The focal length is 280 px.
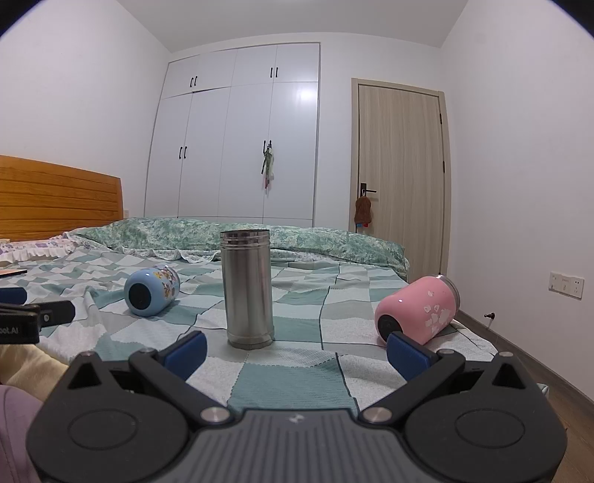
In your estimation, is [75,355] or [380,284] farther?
[380,284]

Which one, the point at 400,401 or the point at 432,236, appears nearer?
the point at 400,401

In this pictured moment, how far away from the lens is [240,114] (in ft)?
7.459

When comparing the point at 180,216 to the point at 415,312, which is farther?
the point at 180,216

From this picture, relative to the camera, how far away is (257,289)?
1.089ft

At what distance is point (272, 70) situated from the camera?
7.159 ft

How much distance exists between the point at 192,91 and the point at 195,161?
82.5 centimetres

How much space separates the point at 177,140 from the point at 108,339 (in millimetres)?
2695

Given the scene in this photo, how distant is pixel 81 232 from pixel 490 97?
9.233ft

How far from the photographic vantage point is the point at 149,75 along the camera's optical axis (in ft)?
6.702

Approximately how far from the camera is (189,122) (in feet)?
7.661

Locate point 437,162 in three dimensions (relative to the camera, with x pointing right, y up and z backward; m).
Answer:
(1.253, 0.949, -2.135)

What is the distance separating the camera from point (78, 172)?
4.811 feet

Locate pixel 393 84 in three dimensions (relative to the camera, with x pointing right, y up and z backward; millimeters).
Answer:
(899, 1742, -2079)

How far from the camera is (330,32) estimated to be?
2.060 meters

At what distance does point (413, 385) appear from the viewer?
0.068 meters

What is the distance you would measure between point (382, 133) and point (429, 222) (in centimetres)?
88.3

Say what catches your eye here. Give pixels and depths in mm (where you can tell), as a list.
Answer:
- floor (554, 395)
- wooden headboard (56, 197)
- door (399, 178): 2198 mm
- pink cup (418, 310): 310 mm
- steel cup (248, 288): 329 mm
- blue cartoon cup (151, 288): 408 mm
